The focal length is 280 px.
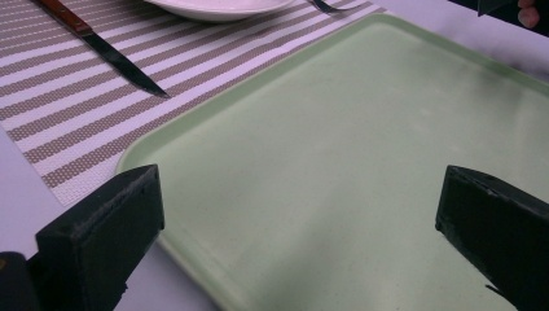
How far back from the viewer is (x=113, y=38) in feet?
0.83

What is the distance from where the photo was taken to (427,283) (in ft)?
0.49

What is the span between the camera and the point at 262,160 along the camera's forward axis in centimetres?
18.7

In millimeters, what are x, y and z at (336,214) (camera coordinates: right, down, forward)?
(37, 35, 169)

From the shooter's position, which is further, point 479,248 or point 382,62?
point 382,62

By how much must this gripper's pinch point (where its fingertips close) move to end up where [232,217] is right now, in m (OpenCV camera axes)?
(-0.033, 0.027, 0.044)

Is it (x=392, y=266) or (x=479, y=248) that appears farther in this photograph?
(x=392, y=266)

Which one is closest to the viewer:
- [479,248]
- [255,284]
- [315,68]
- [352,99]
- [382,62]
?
[479,248]

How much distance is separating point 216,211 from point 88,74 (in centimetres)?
15.8

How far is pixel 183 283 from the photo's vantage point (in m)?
0.13

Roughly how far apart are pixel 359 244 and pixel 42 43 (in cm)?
28.8

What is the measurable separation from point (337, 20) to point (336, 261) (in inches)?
12.25

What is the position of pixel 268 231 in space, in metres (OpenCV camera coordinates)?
(-0.003, 0.042, 0.156)

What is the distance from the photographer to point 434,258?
16.0 cm

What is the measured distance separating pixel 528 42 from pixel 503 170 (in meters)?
0.32

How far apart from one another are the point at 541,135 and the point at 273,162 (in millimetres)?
257

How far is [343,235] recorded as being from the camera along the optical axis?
0.529 feet

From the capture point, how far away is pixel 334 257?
0.15 metres

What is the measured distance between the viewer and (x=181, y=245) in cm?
14.2

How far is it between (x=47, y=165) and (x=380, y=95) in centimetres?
25.6

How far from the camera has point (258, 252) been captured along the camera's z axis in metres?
0.15

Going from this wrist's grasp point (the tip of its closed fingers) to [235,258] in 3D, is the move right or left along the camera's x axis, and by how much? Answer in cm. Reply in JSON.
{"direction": "left", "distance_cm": 3.0}

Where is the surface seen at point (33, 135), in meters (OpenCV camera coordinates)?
(-0.150, -0.013, 0.173)

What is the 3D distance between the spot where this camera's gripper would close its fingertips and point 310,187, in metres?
0.07

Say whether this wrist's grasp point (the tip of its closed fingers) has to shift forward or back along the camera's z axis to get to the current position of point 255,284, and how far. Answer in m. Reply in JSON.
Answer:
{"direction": "forward", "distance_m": 0.023}

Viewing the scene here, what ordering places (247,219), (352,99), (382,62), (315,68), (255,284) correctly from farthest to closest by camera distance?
(382,62)
(315,68)
(352,99)
(247,219)
(255,284)

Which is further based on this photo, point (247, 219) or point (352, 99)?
point (352, 99)
